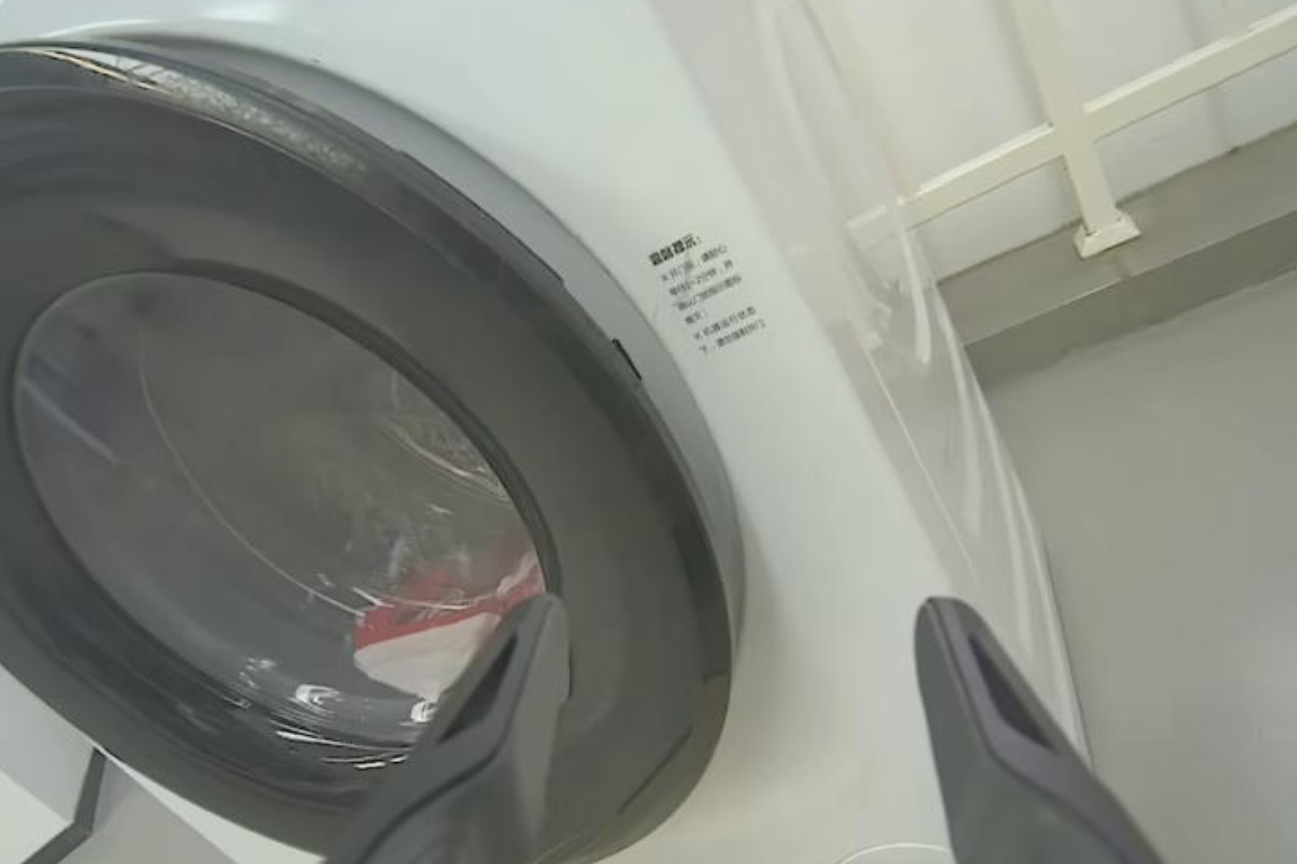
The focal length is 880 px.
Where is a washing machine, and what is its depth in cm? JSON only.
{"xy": [238, 209], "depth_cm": 30.8}
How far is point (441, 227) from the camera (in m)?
0.287
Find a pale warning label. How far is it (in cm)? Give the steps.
Location: (701, 277)
Edges: (678, 239), (733, 346)
Size in the image = sqrt((733 - 678)^2 + (346 - 239)^2) = 120 px
Actual size ≈ 4.5 cm
Depth = focal length * actual size / size in the image = 880 * 4.5 / 120 = 33.0 cm
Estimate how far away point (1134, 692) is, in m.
0.634
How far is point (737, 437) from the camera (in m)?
0.363
